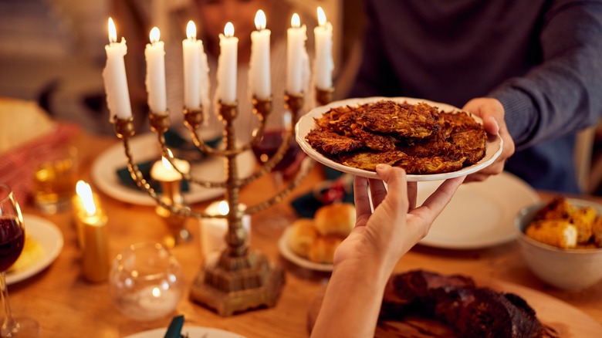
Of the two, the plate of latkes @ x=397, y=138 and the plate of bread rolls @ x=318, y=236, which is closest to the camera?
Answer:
plate of latkes
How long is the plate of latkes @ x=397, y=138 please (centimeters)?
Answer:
24
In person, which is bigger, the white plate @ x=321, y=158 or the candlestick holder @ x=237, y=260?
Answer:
candlestick holder
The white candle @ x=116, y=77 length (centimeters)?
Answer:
12
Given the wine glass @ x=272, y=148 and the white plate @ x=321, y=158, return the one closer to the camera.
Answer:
white plate
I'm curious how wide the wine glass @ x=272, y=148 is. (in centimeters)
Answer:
7
